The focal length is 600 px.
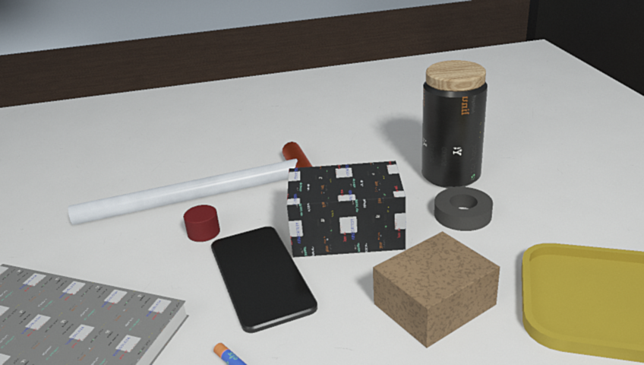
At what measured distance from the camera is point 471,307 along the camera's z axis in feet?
1.786

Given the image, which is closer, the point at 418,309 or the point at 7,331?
the point at 418,309

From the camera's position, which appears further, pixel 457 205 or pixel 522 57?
pixel 522 57

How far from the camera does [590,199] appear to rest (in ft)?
2.343

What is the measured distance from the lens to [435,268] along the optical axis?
0.550 meters

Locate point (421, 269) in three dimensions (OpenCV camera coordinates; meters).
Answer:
(0.092, 0.080, 0.549)

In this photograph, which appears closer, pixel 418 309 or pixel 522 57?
pixel 418 309

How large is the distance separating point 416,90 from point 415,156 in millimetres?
248

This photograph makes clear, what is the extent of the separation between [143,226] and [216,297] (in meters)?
0.177

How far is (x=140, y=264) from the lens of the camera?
0.665 metres

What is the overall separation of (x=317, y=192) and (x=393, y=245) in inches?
3.99

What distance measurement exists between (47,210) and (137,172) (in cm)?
13.0

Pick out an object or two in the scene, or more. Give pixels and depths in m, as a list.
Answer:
- box [435, 287]: 0.526 m
- phone [262, 280]: 0.614 m
- cylinder [201, 223]: 0.680 m

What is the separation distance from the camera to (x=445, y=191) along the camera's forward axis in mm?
717

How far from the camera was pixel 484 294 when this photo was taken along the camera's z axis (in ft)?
1.803

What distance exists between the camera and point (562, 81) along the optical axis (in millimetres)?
1036

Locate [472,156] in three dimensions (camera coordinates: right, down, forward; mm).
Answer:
(185, -32, 733)

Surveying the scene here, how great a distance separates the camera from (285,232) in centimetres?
70.0
